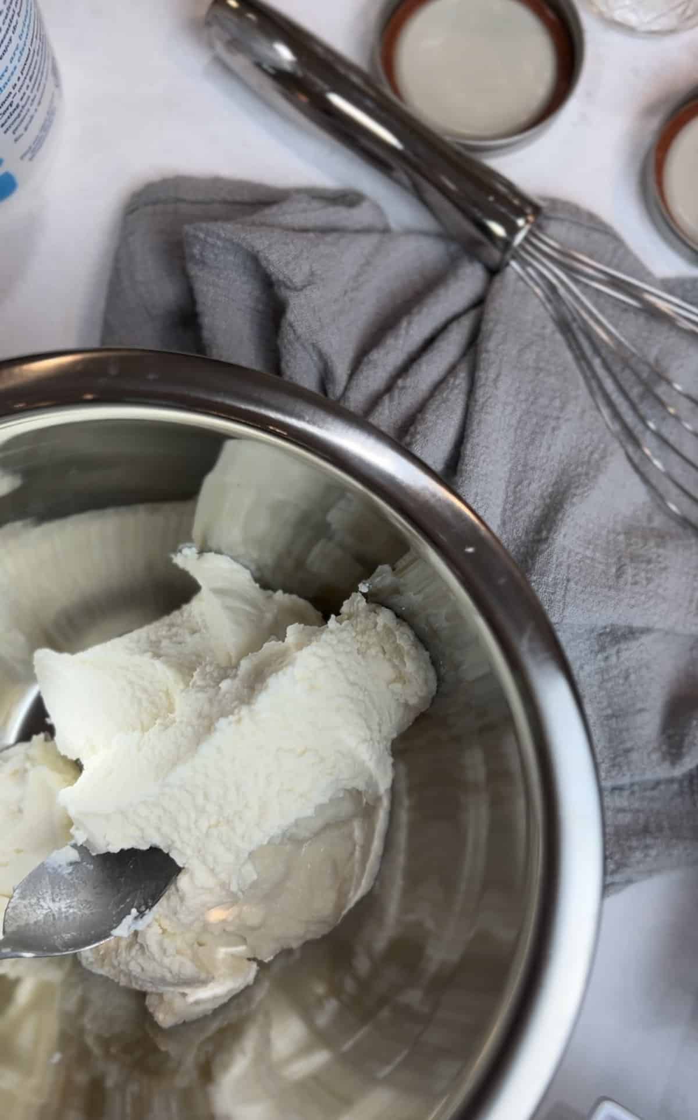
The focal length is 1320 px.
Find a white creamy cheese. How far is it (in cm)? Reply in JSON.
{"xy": [237, 773], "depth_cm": 38.6}
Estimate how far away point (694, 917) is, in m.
0.43
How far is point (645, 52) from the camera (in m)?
0.49
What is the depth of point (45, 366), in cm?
35.3
